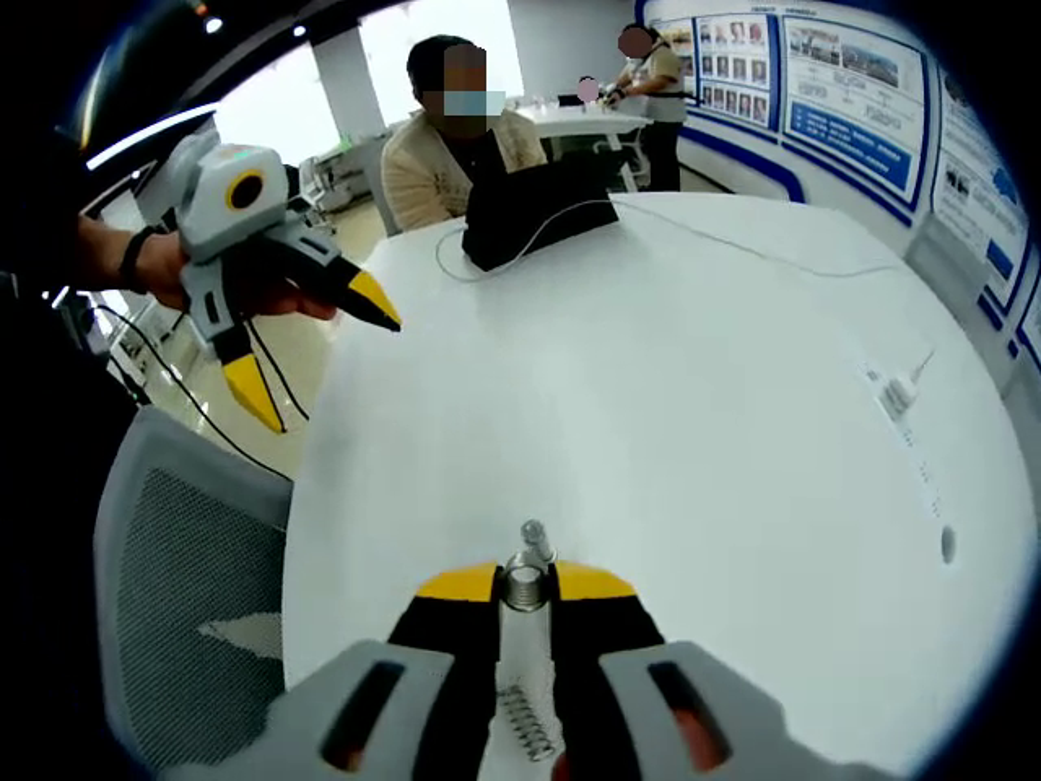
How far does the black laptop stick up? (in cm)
around 10.6 centimeters
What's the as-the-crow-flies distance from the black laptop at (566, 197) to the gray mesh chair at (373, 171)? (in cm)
around 97.7 centimeters
